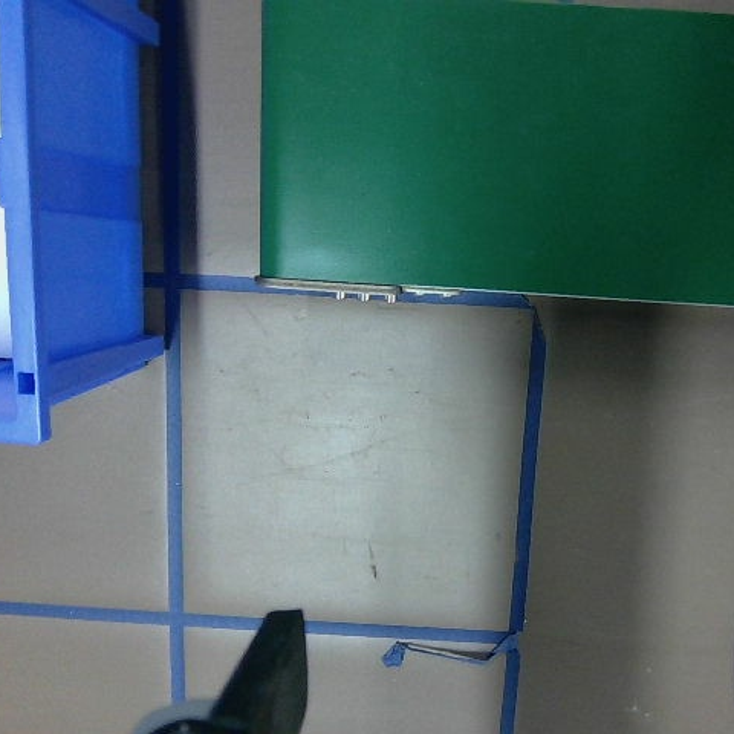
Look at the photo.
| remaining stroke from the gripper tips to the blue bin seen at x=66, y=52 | 21.0cm |
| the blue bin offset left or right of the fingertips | Left by 21.5cm |
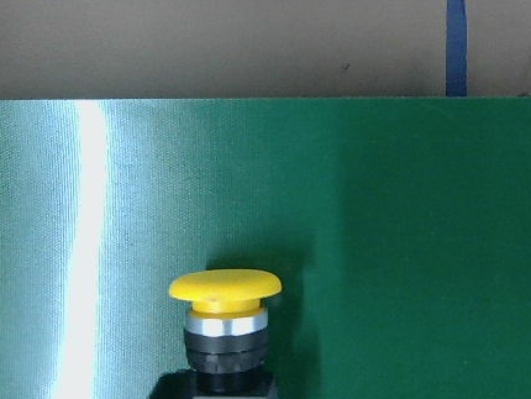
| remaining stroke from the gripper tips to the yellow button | 4.3cm |
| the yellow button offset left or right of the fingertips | Left by 4.9cm |
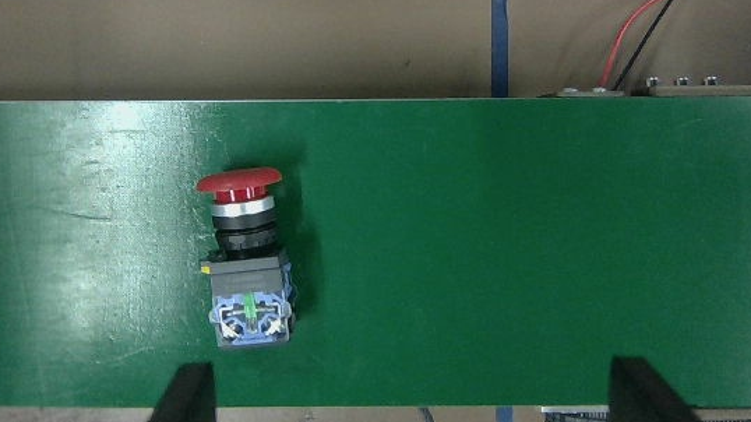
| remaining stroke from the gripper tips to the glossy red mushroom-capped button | 14.0cm |
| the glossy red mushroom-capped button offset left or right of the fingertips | Left by 6.9cm |
